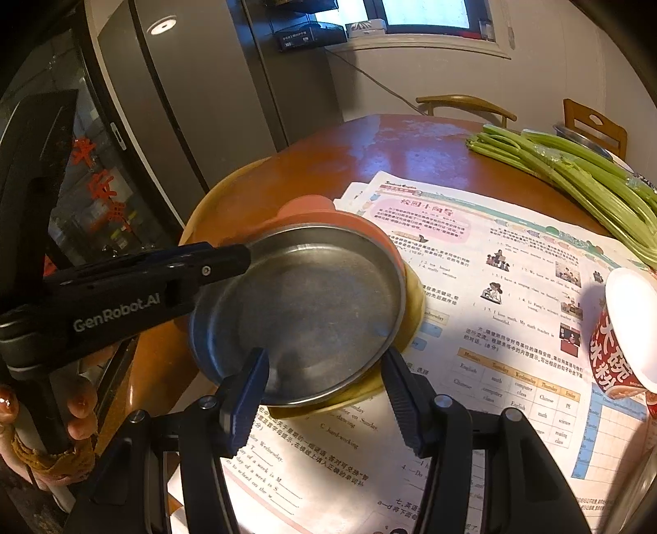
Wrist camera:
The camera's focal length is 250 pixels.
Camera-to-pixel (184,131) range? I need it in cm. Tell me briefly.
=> 79.3 cm.
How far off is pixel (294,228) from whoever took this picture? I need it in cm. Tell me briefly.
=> Close to 18.3 cm.
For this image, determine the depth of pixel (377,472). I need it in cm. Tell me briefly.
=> Depth: 11.3 cm.
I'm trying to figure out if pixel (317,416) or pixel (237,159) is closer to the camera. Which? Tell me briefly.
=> Pixel (317,416), by the look of it.
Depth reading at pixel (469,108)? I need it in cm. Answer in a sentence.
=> Its depth is about 83.6 cm.
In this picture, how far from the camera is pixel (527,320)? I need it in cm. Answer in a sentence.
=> Pixel (527,320) sits about 14.6 cm away.
